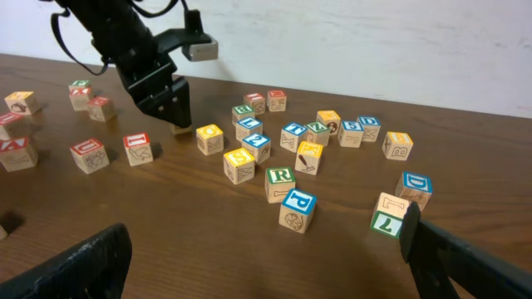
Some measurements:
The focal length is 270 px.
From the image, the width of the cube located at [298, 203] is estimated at 3 cm.
